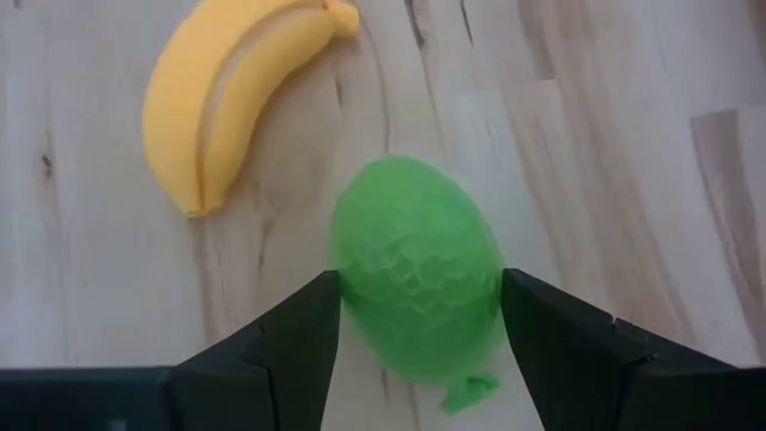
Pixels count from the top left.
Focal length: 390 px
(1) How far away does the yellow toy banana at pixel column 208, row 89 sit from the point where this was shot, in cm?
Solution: 12.2 centimetres
